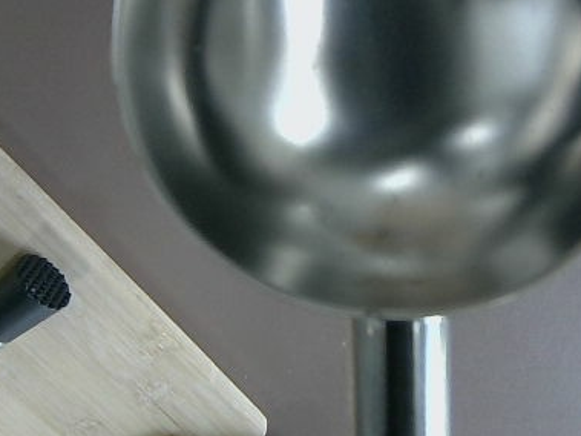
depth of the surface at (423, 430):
4.7 inches
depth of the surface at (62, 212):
14.4 inches
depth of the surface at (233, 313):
15.6 inches
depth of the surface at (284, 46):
5.0 inches
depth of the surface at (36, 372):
15.1 inches
